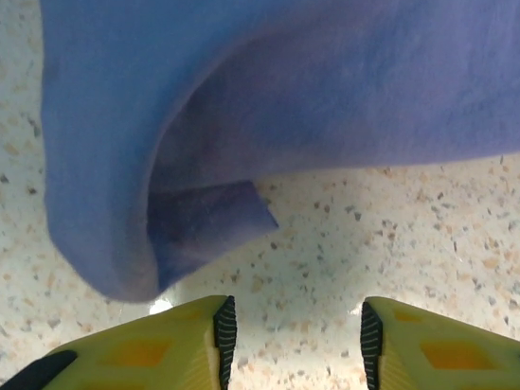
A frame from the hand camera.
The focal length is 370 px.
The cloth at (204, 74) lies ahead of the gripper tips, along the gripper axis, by 0.03 m.
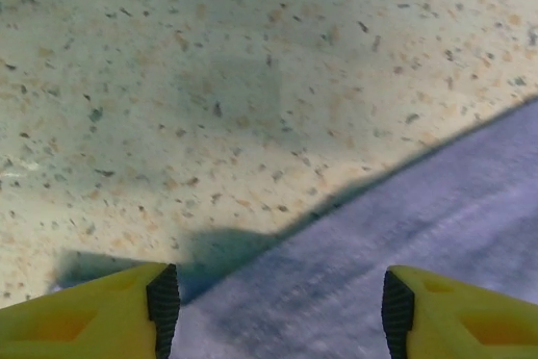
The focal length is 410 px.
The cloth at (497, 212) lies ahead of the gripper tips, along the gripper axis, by 0.04 m.
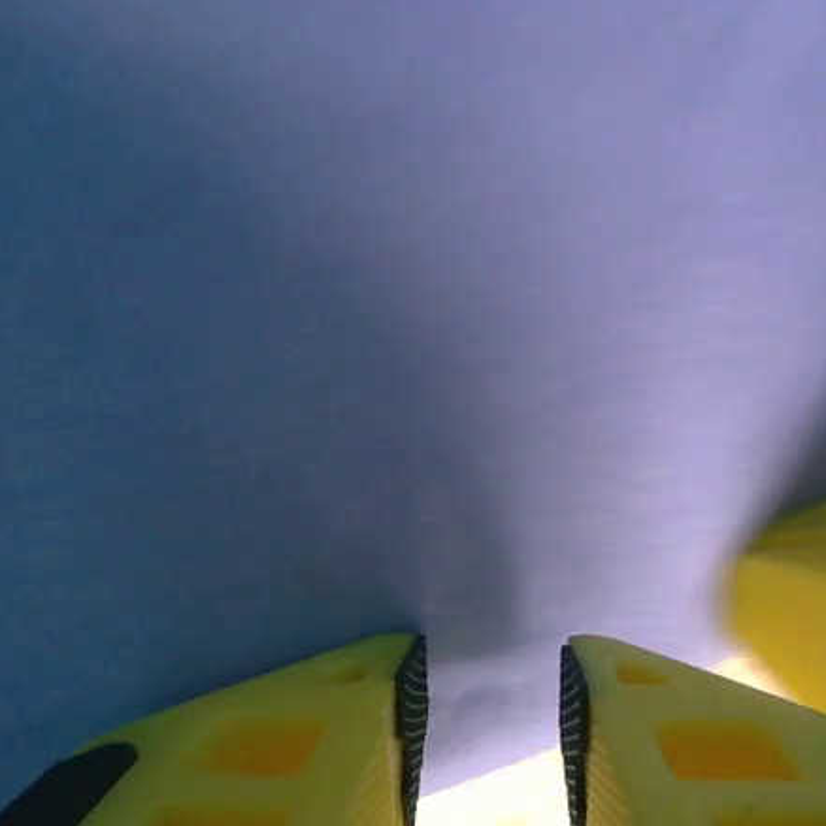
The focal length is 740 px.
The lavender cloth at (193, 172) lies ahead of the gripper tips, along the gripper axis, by 0.01 m.
